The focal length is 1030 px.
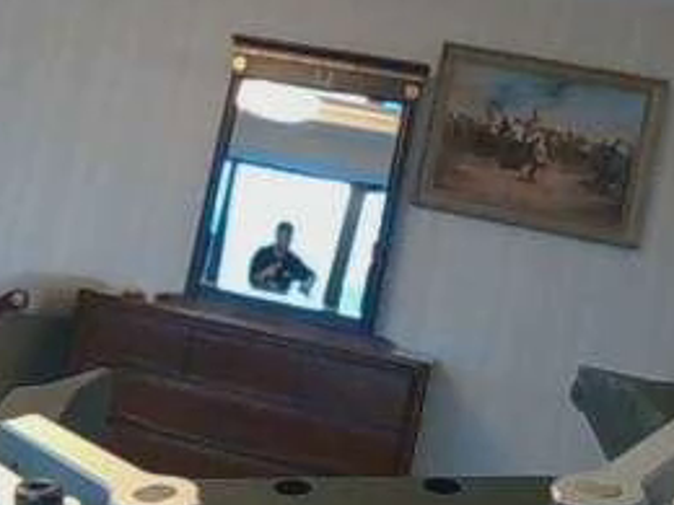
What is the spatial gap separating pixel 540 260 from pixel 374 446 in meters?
0.925

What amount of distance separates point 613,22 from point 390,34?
793 mm

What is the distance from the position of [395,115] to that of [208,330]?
3.428 ft

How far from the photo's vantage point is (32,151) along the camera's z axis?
3.859m

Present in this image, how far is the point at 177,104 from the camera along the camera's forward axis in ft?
12.456

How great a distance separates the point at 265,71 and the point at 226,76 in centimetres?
15.7

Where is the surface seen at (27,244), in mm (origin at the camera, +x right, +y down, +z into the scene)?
(-1176, -32, 3842)

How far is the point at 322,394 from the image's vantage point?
10.511ft

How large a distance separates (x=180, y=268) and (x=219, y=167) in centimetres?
39.9

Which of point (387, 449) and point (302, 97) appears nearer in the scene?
point (387, 449)

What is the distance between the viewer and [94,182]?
3820mm

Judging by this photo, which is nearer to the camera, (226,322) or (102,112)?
(226,322)

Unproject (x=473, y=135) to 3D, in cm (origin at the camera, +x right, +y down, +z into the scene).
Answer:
(48.3, -42.1, 365.2)

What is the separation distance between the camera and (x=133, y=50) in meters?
3.828

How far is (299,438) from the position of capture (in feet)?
10.511

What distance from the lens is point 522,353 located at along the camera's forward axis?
3.599 m

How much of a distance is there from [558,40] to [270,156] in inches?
43.89

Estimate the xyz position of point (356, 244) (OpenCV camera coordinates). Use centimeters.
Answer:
(6.6, -3.3, 366.2)

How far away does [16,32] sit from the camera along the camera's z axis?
3.894 metres

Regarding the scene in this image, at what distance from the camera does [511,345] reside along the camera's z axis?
3604 millimetres
